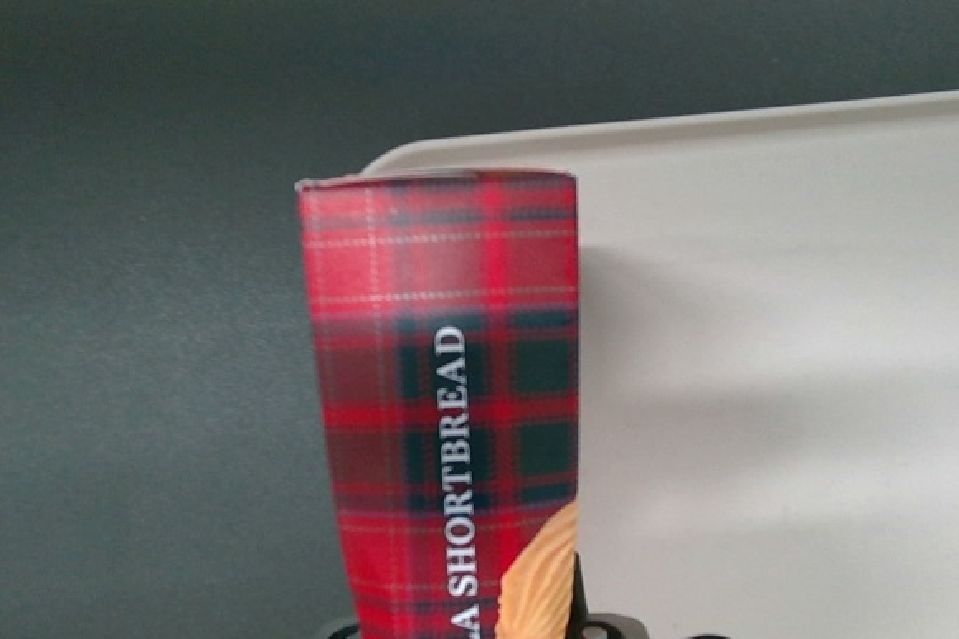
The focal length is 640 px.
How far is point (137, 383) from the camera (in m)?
0.218
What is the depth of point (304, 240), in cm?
8.9
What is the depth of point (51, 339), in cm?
21.6
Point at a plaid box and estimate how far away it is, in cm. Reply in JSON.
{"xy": [413, 256], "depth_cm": 8.9}
